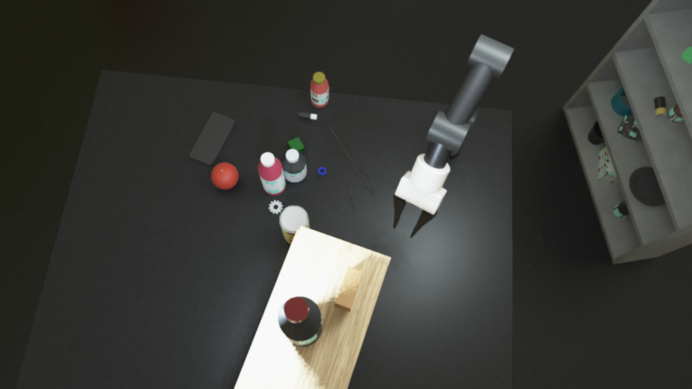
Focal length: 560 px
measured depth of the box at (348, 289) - 3 ft
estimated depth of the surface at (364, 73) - 8 ft
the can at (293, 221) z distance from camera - 4 ft
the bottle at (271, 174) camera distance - 4 ft
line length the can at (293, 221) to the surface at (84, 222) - 2 ft
